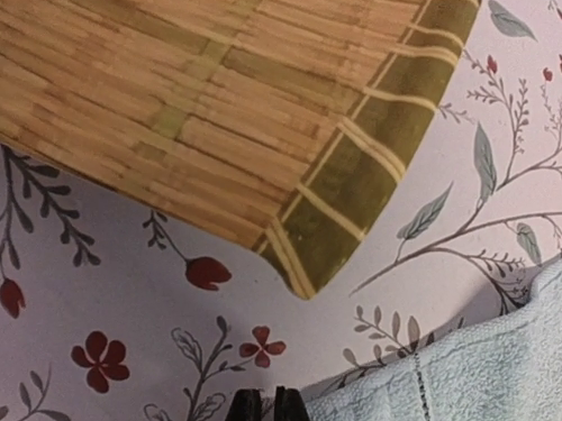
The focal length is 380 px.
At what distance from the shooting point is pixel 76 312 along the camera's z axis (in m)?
0.091

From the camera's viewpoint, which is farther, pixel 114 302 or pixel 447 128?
pixel 447 128

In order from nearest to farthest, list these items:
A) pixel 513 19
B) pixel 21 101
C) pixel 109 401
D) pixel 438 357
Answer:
pixel 21 101 < pixel 109 401 < pixel 438 357 < pixel 513 19

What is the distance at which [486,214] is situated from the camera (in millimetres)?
127

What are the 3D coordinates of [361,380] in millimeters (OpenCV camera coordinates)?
(25, 52, 109)

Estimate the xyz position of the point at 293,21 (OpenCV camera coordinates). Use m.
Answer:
(0.004, -0.049, 0.091)

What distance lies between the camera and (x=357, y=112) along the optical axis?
0.082 m

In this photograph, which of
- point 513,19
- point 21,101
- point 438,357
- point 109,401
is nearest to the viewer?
point 21,101

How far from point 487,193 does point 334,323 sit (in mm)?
74

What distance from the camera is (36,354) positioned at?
0.087 m

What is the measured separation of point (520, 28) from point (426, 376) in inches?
6.20

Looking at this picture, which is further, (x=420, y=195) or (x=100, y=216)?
(x=420, y=195)

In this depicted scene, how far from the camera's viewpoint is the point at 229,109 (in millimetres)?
80

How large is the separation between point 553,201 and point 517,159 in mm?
29

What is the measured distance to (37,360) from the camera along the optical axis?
87 mm

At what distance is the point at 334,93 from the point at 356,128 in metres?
0.010

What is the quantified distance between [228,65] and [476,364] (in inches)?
4.91

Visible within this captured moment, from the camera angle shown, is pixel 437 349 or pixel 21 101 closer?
pixel 21 101

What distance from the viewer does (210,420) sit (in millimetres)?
98

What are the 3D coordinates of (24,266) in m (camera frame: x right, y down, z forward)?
(-0.070, 0.015, 0.088)

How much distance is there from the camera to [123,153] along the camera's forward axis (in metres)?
0.073

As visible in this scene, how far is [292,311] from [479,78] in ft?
0.371

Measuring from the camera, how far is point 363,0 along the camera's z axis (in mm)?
96
